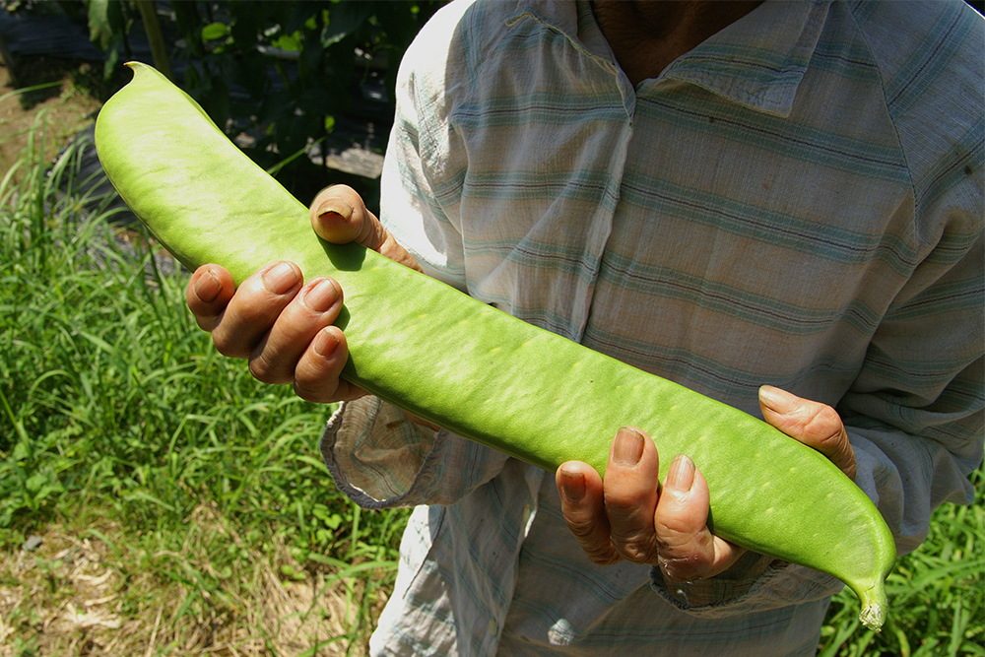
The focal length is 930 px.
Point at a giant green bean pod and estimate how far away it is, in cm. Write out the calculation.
Position in the image: (486, 348)
Opposite edges: (96, 135), (887, 566)
Size in the image = √((887 − 96)² + (566 − 135)²) = 901 px
Actual size ≈ 32.0 cm
Depth = focal length × actual size / size in the image = 930 × 32.0 / 901 = 33.0 cm
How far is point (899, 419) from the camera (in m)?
0.373
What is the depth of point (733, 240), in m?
0.347
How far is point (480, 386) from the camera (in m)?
0.329
